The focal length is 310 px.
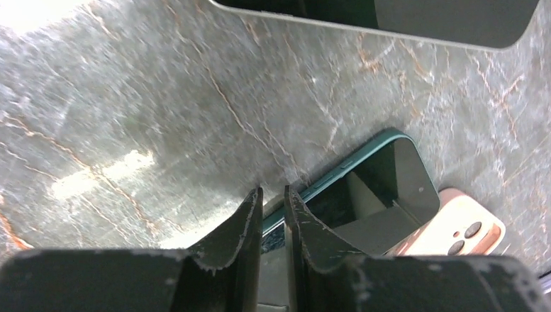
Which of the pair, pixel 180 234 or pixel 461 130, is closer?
pixel 180 234

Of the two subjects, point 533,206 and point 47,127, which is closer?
point 47,127

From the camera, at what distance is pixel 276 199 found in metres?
0.16

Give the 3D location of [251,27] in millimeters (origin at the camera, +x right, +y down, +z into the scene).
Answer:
(-9, -49, 116)

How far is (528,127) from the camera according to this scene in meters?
0.19

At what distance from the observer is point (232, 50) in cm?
11.8

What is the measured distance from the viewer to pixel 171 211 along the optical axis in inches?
5.62

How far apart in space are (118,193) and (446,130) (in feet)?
0.56

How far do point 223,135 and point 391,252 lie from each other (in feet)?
0.46

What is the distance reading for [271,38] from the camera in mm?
120

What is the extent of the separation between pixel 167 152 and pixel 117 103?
0.089 feet

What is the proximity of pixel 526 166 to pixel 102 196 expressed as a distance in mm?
256

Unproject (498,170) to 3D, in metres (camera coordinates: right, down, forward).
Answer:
(0.147, 0.010, 0.199)

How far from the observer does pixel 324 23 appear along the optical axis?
117 millimetres

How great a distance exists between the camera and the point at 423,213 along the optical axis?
19.0 centimetres

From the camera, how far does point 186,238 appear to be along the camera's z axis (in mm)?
153

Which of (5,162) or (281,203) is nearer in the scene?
(5,162)
